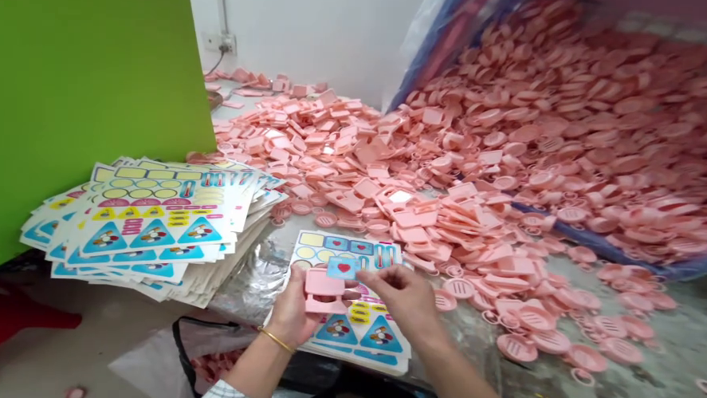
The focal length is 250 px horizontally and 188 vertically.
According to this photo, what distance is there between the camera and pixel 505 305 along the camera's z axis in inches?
18.24

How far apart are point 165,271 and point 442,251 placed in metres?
0.49

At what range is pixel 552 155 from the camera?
816 millimetres

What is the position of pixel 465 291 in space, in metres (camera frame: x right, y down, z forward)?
(0.195, 0.219, 0.474)

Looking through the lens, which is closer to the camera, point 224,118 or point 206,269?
point 206,269

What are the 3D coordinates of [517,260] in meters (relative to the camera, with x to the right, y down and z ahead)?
(0.304, 0.159, 0.543)

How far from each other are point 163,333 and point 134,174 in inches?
16.75

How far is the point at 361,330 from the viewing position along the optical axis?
35.6 cm

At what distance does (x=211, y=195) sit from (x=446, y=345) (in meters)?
0.43

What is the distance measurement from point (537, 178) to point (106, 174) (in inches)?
38.43

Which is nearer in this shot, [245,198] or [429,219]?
[245,198]

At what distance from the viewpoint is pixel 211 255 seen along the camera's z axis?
1.005ft

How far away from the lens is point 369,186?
64.5 cm

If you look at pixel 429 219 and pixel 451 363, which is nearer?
pixel 451 363

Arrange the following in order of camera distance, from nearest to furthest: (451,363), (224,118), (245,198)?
1. (451,363)
2. (245,198)
3. (224,118)

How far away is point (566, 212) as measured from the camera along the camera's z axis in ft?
2.42

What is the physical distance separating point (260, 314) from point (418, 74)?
90.9 cm

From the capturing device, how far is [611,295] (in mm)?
606

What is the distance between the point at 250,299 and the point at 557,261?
0.68m

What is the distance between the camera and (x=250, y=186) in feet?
1.56

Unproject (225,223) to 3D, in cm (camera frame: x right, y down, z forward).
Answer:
(-19.5, 4.7, 35.6)

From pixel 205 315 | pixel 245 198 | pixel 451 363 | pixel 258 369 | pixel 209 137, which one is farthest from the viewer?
pixel 209 137

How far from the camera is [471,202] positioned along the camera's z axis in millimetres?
709
